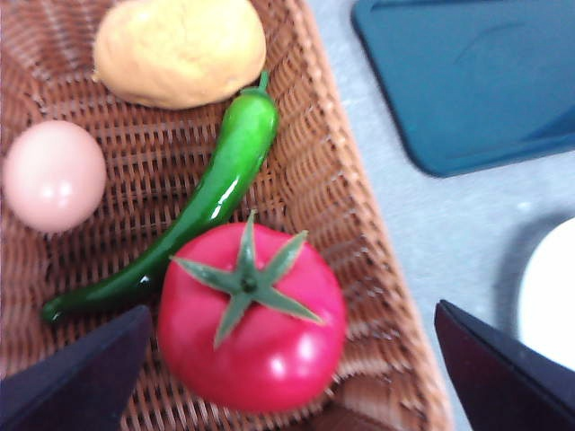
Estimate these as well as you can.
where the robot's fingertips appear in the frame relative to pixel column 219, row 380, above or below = Above.
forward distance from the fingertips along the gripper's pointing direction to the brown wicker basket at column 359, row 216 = 7.9 cm.
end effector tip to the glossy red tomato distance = 3.5 cm.
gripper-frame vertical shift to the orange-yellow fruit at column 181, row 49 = Up: 7.7 cm.
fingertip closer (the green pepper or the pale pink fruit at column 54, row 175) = The green pepper.
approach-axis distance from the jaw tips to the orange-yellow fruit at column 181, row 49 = 11.6 cm.
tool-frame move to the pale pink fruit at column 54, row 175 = Left: 11.2 cm; up: 2.2 cm; forward: 7.9 cm.
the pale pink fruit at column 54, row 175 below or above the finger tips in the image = Above.
